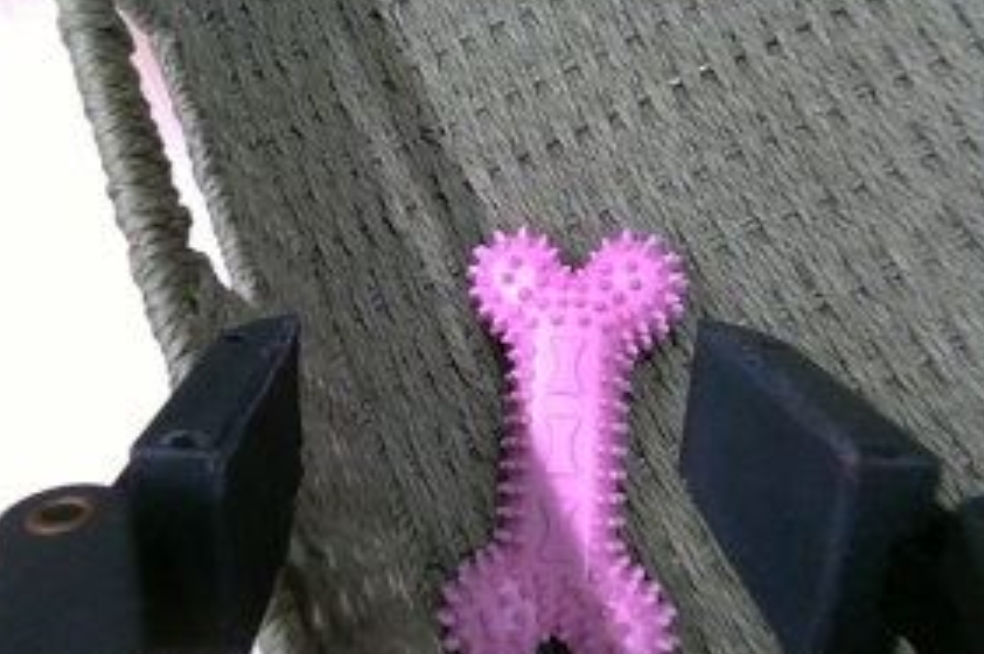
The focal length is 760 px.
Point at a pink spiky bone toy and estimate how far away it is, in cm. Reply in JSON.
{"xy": [569, 435], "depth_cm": 19.0}
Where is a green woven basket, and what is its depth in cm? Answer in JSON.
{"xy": [814, 106], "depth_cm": 22.3}
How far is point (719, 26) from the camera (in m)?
0.234
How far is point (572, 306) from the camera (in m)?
0.196
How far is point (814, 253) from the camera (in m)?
0.215
